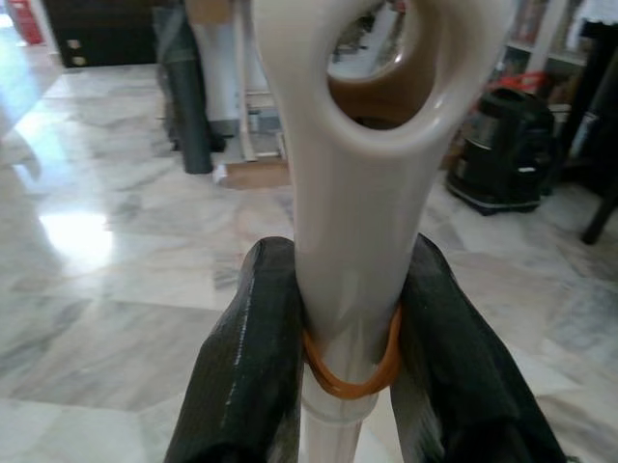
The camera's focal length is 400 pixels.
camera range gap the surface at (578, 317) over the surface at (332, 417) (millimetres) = 992
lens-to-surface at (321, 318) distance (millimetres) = 72
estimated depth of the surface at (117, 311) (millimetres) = 1078
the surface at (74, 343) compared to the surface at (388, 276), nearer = surface at (388, 276)
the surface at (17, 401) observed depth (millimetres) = 874
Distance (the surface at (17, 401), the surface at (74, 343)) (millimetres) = 157
